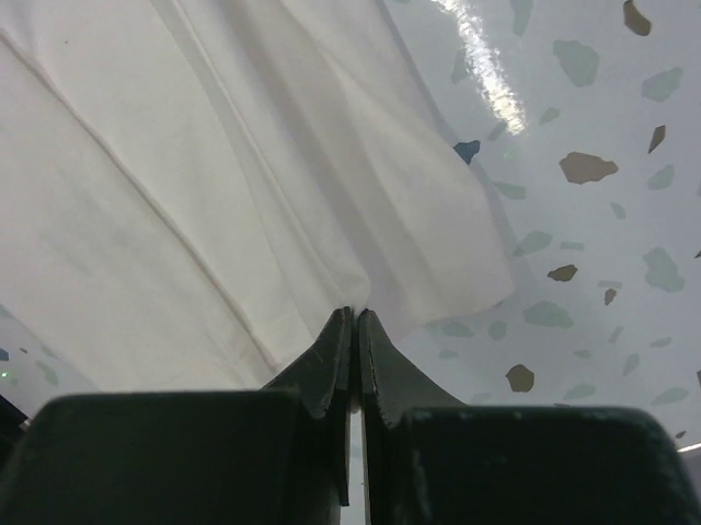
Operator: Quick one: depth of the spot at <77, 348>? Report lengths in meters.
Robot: I'd estimate 0.259 m.
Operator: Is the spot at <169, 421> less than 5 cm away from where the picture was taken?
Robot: Yep.
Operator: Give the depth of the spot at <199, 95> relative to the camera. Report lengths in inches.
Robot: Approximately 7.2 in.
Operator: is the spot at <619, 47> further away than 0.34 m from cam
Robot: Nope.
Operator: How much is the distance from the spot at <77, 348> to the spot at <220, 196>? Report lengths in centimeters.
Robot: Around 14.5 cm.
